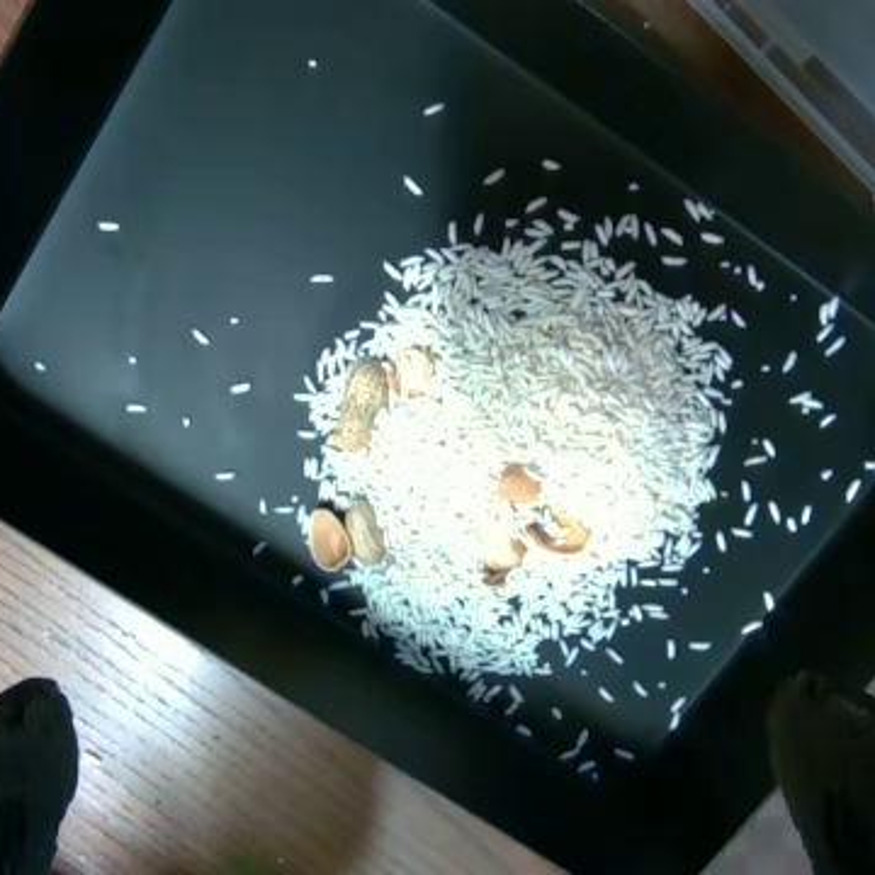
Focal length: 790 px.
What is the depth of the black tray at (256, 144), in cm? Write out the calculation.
True span ≈ 18.8 cm
Opposite edges: (262, 681), (653, 63)
Apparent span = √((653 − 262)² + (681 − 63)²) = 731 px
Depth = focal length × true span / apparent span = 790 × 18.8 / 731 = 20.3 cm
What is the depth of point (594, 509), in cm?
24.0
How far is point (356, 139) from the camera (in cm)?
22.3
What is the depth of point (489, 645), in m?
0.25
